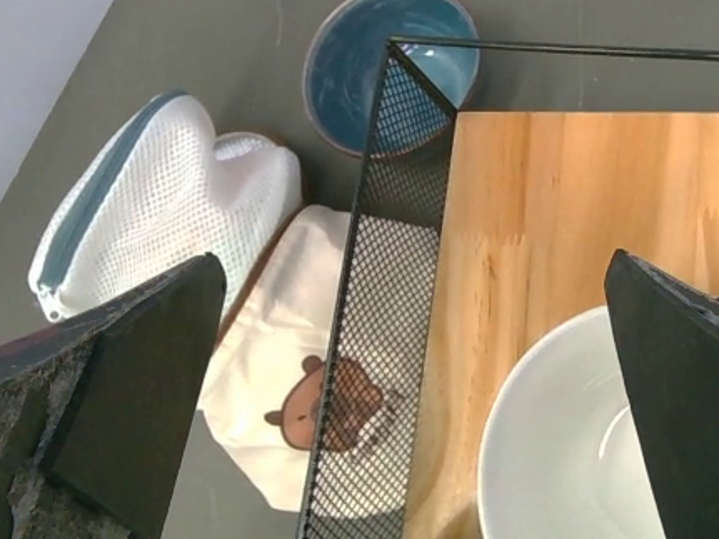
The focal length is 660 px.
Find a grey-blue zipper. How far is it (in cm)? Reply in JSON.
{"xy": [69, 234], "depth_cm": 39.3}
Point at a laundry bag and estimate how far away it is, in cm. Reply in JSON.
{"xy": [172, 192], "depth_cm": 39.7}
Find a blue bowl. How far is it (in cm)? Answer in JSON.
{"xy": [381, 12], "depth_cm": 50.7}
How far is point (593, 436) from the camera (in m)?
0.213
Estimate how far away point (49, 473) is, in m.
0.080
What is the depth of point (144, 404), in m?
0.108
